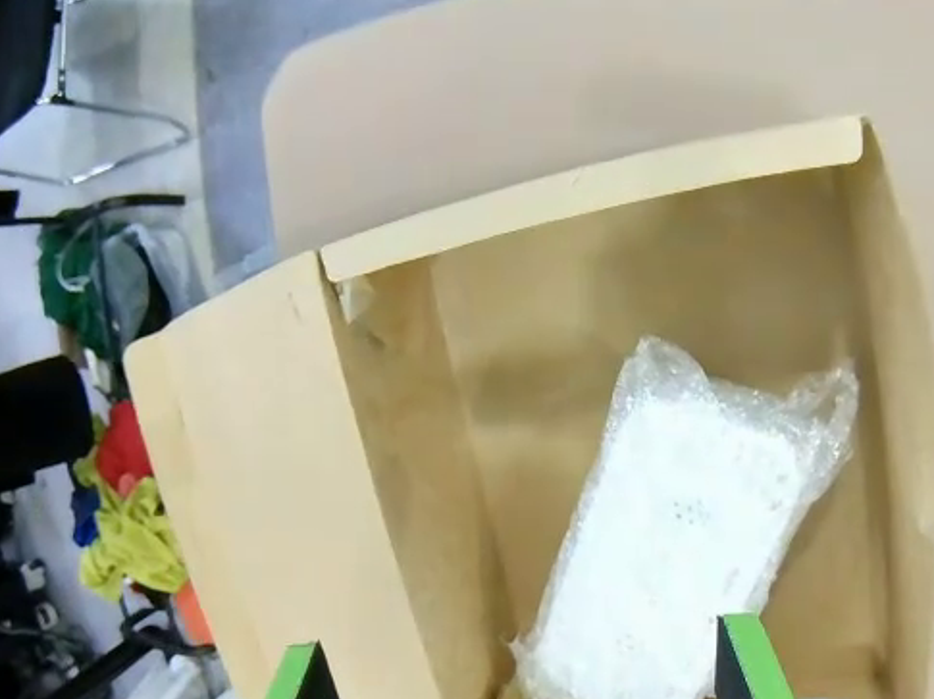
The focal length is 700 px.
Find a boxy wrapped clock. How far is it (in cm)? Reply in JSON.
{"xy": [673, 543], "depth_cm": 25.0}
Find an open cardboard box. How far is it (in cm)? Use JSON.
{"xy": [318, 536], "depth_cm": 27.9}
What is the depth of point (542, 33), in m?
0.264
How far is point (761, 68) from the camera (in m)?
0.241
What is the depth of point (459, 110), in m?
0.285
